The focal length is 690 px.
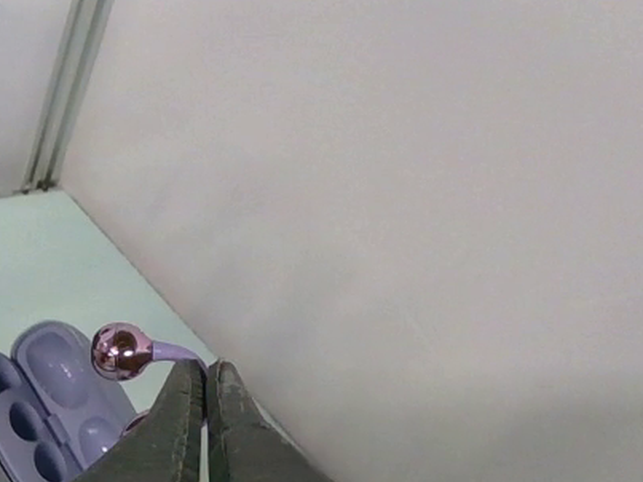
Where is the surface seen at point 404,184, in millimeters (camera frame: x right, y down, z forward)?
(67, -47, 606)

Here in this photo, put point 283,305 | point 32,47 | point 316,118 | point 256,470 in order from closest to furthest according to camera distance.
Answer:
1. point 256,470
2. point 316,118
3. point 283,305
4. point 32,47

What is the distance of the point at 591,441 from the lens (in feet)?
1.809

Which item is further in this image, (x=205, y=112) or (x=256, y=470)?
(x=205, y=112)

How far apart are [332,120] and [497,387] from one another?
269mm

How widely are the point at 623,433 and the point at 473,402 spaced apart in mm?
112

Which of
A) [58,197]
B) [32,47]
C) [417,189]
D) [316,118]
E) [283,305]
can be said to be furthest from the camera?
[58,197]

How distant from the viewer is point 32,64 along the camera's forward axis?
765 mm

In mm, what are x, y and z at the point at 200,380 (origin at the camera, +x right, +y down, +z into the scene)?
(-23, 26, 127)

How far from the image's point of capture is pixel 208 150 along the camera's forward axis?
2.352ft

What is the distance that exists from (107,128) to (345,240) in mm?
339

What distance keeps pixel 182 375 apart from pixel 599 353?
1.558 ft

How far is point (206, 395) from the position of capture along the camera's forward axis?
0.120m

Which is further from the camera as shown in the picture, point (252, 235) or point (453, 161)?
point (252, 235)

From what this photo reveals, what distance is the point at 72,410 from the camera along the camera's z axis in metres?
0.195

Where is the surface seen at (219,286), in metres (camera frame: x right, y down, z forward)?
(-0.112, 0.049, 0.733)

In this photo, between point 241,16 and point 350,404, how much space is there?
386 millimetres

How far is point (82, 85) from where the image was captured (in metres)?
0.806

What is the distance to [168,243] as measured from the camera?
0.766 meters

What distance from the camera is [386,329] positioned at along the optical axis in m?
0.633

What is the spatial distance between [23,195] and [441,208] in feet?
1.631

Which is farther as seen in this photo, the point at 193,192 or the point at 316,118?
the point at 193,192

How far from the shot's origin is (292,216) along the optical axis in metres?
0.669
